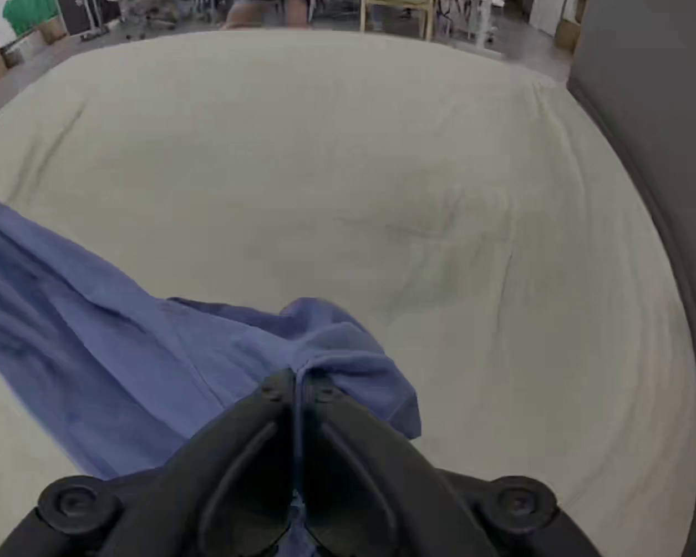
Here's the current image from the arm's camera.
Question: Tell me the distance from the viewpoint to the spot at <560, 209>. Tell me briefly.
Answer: Around 39.9 cm.

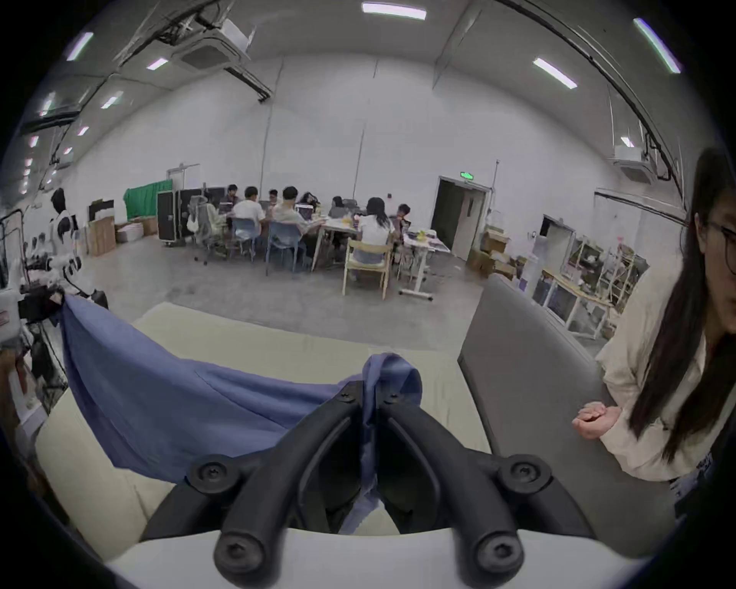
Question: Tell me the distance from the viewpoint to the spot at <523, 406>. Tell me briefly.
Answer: Around 53.1 cm.

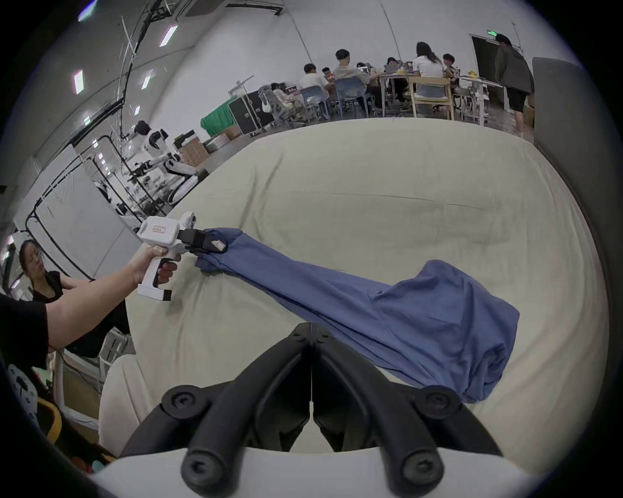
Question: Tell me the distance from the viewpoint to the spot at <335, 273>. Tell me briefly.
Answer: Around 30.1 cm.

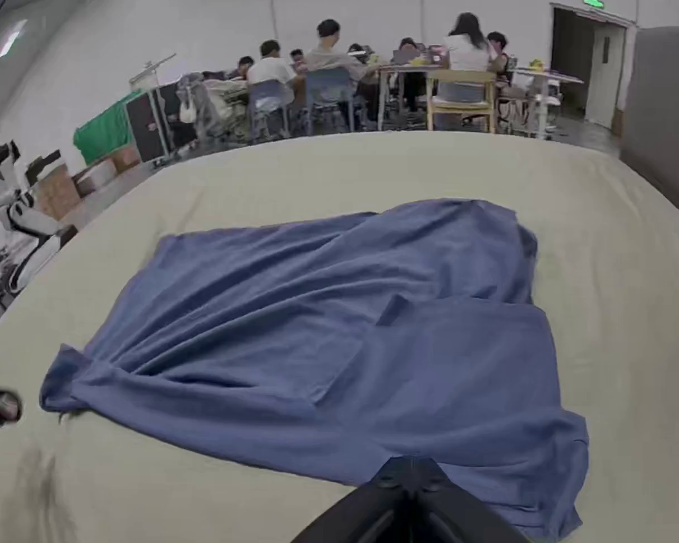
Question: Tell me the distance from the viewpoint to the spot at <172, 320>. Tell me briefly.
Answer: Around 41.2 cm.

